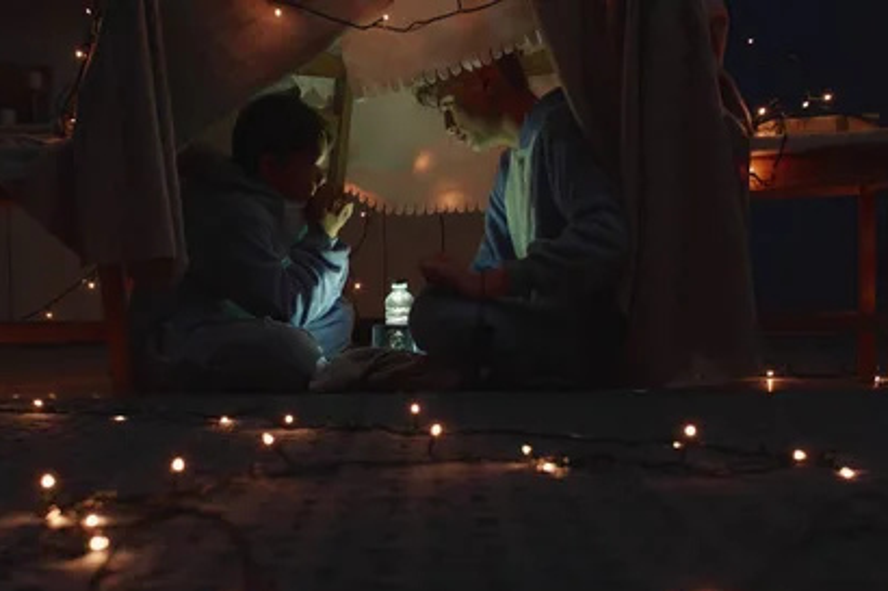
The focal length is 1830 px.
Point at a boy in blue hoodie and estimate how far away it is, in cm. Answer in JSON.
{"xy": [529, 243], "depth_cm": 448.2}
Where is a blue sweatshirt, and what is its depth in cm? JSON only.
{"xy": [559, 215], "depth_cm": 447.3}
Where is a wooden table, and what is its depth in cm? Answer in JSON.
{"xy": [863, 182], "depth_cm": 467.4}
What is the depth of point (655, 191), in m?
4.322
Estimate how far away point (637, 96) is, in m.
4.330
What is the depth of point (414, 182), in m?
5.367
